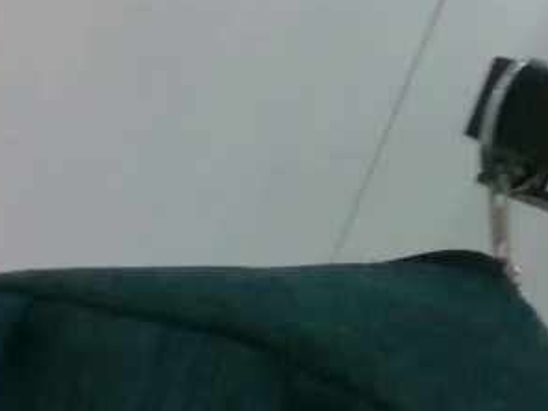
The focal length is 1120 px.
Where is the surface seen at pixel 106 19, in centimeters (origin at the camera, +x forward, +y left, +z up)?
(53.9, 7.8, 8.7)

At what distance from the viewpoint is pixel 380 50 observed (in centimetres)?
72.6

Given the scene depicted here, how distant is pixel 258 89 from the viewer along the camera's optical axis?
643 mm

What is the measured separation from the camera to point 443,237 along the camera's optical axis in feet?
2.893

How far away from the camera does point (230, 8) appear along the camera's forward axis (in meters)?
0.602

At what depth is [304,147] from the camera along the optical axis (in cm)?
69.5

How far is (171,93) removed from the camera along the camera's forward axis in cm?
58.8

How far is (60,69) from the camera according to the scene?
52.8 cm

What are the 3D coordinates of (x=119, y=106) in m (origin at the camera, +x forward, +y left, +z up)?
(0.563, 0.076, 0.049)

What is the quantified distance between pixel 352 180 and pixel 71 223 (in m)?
0.242

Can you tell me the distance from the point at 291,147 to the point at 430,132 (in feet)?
0.540

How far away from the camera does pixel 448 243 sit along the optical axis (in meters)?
0.890

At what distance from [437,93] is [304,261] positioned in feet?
0.542

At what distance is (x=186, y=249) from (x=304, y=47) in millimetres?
138

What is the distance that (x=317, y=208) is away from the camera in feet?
2.395

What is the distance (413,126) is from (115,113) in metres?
0.288

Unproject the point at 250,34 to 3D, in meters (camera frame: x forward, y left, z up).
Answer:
(0.621, 0.012, 0.094)
